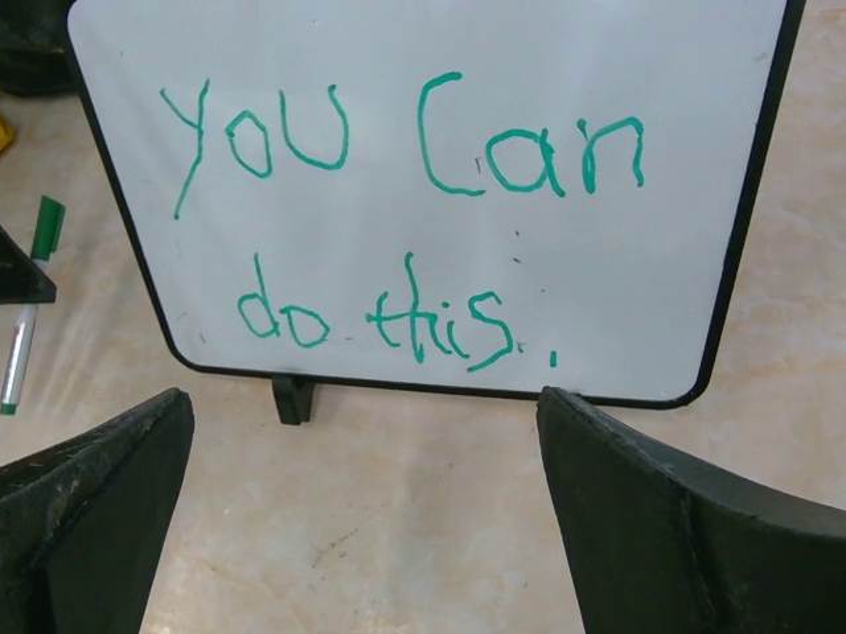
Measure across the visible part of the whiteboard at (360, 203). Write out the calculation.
Actual size ~ 29.7 cm
Opposite edges: (119, 203), (752, 203)
Size in the image = 752 - 119 = 633 px
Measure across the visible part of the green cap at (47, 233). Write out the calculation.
Actual size ~ 3.8 cm
Opposite edges: (42, 259), (54, 201)
Size in the image = sqrt((54 - 42)**2 + (259 - 201)**2) = 59 px
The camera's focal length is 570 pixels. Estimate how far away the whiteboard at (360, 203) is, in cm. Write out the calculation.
Distance from the camera = focal length * actual size / size in the image = 570 * 29.7 / 633 = 26.7 cm
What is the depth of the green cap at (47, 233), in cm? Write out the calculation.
Distance from the camera = focal length * actual size / size in the image = 570 * 3.8 / 59 = 36.7 cm
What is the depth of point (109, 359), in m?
0.396
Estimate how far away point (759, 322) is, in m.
0.325
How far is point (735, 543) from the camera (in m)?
0.068
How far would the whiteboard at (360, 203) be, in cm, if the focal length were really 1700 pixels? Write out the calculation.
Distance from the camera = focal length * actual size / size in the image = 1700 * 29.7 / 633 = 79.8 cm
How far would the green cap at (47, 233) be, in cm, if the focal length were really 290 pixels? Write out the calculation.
Distance from the camera = focal length * actual size / size in the image = 290 * 3.8 / 59 = 18.7 cm
